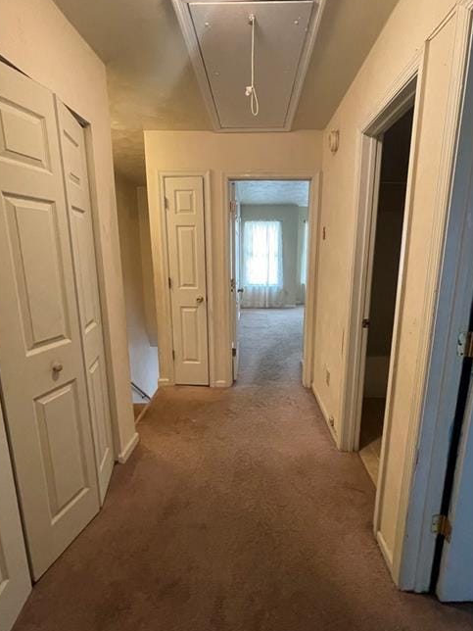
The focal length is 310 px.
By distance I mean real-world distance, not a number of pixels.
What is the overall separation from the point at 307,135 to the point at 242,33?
4.32 ft

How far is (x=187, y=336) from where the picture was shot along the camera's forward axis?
304cm

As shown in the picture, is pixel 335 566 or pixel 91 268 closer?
pixel 335 566

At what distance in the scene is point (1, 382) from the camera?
1.15 m

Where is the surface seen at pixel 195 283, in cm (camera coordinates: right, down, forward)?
(-38, -30, 293)

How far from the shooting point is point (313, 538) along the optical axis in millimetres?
1481

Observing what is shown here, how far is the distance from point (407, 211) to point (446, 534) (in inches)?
49.7

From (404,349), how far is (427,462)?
1.38 feet

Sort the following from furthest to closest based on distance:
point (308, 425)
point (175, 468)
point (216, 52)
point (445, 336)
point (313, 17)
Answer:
point (308, 425) → point (175, 468) → point (216, 52) → point (313, 17) → point (445, 336)

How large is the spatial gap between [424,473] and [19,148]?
1922 millimetres

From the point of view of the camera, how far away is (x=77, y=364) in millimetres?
1505

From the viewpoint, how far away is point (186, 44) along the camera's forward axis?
1530 millimetres

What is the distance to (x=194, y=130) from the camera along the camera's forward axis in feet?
8.67

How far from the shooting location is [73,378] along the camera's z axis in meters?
1.48

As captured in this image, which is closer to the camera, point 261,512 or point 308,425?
point 261,512

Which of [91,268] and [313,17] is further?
[91,268]

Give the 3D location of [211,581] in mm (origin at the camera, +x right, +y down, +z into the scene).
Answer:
(-104, 1125, 1304)

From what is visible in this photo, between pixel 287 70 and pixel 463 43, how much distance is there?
3.59 ft

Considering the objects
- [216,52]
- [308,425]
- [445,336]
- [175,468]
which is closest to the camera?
[445,336]

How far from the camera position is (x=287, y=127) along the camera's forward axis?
2502 millimetres

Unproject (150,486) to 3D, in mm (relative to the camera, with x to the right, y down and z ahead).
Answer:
(-504, 1012, 1845)

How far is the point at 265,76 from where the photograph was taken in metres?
1.77

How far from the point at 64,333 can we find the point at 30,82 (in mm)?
985
